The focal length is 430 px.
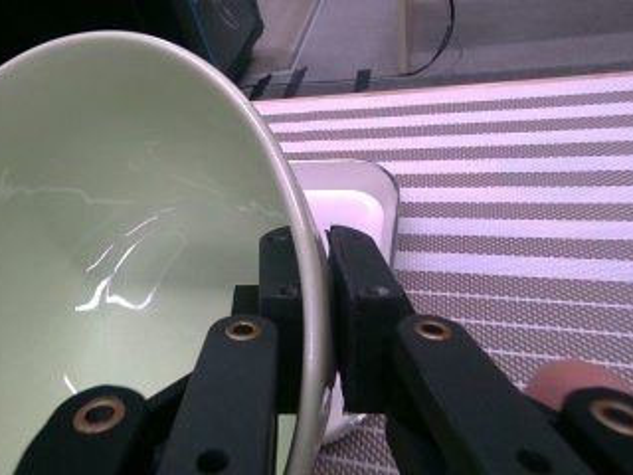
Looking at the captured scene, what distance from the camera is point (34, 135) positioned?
0.481 ft

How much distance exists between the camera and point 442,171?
250mm

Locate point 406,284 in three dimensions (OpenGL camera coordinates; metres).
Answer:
(0.042, -0.022, -0.206)

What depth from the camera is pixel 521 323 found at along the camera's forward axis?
18.5 cm

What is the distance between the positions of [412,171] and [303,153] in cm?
7.2

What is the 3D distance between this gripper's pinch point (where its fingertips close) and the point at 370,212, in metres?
0.127

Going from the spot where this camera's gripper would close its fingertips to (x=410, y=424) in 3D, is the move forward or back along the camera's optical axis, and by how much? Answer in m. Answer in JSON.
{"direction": "back", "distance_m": 0.042}

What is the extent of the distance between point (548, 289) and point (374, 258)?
0.135 metres

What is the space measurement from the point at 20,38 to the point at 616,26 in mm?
1753

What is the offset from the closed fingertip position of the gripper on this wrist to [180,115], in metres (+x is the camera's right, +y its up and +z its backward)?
(-0.042, 0.046, -0.022)

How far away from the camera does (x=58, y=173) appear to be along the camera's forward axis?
16.0 cm

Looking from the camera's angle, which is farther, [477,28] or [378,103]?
[477,28]

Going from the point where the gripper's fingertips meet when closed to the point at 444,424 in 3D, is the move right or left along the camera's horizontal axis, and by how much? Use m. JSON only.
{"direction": "right", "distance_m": 0.018}

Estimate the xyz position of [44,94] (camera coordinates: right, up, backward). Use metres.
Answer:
(-0.088, 0.047, -0.131)

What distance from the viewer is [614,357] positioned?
0.171 metres

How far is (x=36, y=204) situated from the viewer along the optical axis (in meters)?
0.162

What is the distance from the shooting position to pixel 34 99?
132 mm

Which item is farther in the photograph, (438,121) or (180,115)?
(438,121)

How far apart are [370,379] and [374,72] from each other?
1.567m

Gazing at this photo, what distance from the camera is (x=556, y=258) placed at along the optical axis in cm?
20.2

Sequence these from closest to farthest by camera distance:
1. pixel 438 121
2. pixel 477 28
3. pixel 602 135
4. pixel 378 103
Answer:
pixel 602 135
pixel 438 121
pixel 378 103
pixel 477 28

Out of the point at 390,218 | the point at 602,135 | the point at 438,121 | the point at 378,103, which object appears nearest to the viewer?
the point at 390,218

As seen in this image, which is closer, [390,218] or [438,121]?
[390,218]

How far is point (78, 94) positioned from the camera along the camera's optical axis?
0.440 ft

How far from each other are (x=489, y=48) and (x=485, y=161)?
1469 mm

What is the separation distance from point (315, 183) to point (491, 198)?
3.70 inches

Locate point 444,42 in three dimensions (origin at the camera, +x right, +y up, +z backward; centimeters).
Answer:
(44.5, 68.6, -155.2)
